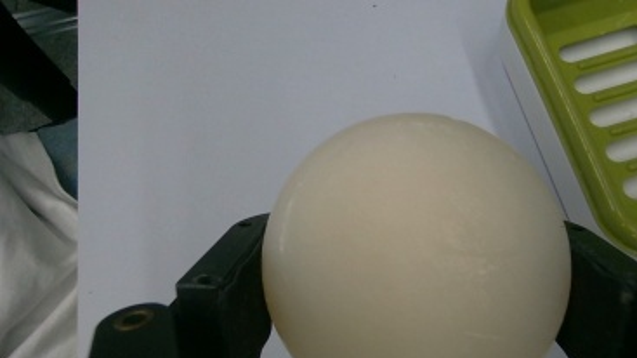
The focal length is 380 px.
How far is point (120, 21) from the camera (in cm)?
22.4
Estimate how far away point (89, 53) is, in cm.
22.0
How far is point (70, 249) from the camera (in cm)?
28.0
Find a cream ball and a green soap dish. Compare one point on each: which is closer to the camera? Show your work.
Cream ball: pixel (417, 251), depth ≈ 7.0 cm
Green soap dish: pixel (629, 59), depth ≈ 17.3 cm
Depths: 7.0 < 17.3
Closer: cream ball
